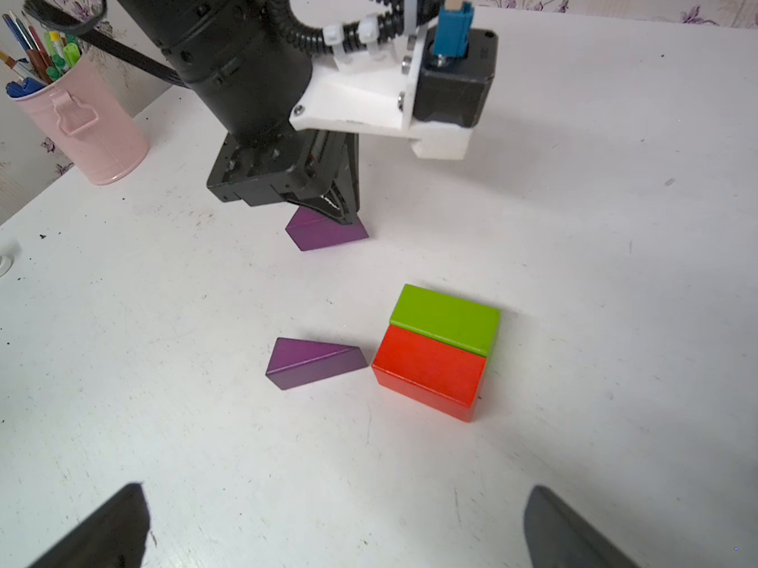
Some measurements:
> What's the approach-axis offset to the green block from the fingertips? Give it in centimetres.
about 14.1 centimetres
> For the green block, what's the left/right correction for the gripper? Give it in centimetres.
6.8 centimetres to the right
